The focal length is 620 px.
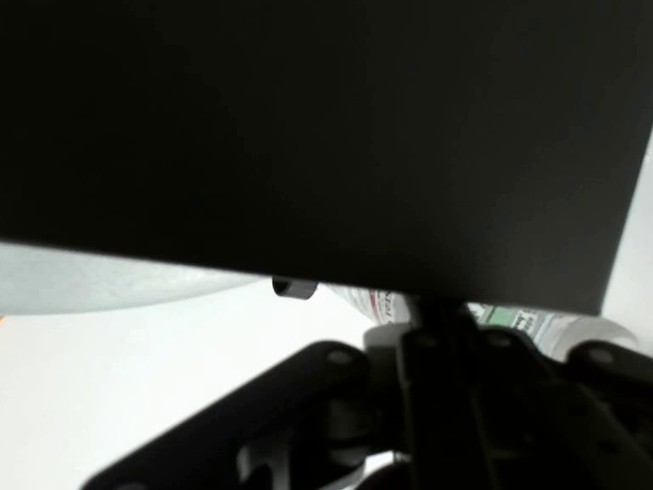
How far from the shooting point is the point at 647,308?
0.506 metres

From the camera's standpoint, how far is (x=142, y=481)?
8.7 cm

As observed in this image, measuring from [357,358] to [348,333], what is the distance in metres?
0.294

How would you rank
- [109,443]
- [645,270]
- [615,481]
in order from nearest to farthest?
[615,481], [109,443], [645,270]

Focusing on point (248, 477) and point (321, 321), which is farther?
point (321, 321)

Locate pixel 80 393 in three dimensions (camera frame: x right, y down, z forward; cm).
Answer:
(-14.1, 8.5, 35.2)

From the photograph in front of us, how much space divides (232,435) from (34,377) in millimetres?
287

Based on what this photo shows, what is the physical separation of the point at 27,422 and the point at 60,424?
17 millimetres

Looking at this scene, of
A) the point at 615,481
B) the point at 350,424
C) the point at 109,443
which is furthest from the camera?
the point at 109,443

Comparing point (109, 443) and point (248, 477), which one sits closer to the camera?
point (248, 477)

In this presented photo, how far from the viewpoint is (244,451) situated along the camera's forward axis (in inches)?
3.70

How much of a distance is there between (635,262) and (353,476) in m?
0.435

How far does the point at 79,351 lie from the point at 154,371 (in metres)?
0.045

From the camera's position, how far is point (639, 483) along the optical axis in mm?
80

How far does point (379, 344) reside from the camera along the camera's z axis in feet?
0.452

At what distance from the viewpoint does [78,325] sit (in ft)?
1.129

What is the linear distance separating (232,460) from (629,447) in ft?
0.189

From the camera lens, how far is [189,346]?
0.374 metres

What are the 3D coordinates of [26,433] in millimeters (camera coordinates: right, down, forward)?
(-167, 105, 344)

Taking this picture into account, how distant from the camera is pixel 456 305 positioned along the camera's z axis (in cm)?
13.5

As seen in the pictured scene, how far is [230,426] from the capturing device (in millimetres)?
99

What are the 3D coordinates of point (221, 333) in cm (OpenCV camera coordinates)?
(-6.5, 5.5, 38.1)
